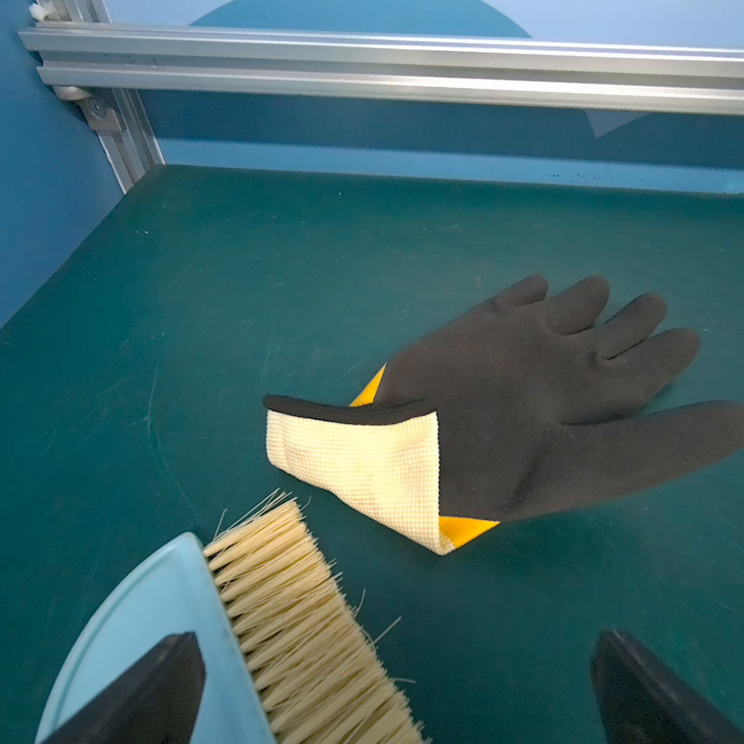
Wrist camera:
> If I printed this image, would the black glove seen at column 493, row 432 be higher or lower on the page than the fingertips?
Higher.
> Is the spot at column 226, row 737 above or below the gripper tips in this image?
Below.
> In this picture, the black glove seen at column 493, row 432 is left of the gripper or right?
Right.
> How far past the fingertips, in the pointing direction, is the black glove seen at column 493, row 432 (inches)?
4in.
